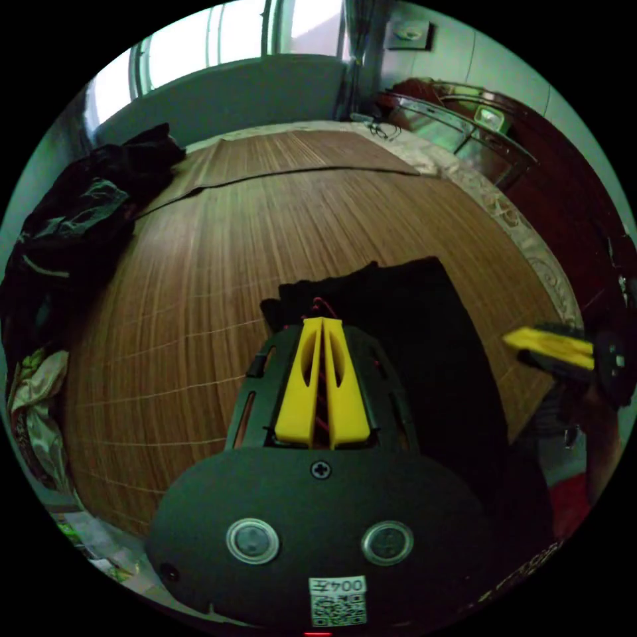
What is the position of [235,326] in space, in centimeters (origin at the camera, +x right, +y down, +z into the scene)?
(-12.7, 0.4, 26.5)

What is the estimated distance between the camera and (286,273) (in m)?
0.311

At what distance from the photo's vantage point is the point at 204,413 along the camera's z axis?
208 mm

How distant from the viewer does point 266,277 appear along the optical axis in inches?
11.96

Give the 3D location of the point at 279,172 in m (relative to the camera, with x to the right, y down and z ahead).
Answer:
(-0.130, -0.481, 0.468)

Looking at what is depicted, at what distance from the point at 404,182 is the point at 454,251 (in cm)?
34.9

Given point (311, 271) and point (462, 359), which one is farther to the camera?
point (311, 271)

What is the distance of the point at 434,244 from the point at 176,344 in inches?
22.20

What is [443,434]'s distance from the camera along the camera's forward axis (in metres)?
0.183

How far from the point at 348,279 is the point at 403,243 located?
0.655 ft

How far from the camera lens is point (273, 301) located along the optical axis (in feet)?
0.900

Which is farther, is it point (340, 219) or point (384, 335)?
point (340, 219)

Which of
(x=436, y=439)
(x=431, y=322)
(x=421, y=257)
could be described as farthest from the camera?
(x=421, y=257)

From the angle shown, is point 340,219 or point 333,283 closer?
point 333,283

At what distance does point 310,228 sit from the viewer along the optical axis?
0.361 m

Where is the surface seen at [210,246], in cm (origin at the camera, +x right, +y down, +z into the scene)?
(-22.6, -16.0, 32.7)

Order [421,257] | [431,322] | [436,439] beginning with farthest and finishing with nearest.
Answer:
[421,257]
[431,322]
[436,439]

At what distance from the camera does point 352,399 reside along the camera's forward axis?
2.89 inches

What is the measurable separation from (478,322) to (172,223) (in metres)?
0.754

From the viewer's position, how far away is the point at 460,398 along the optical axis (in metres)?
0.200

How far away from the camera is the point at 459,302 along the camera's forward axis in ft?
0.881

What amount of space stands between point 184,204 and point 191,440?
1.969 feet

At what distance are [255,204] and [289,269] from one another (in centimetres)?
23.9
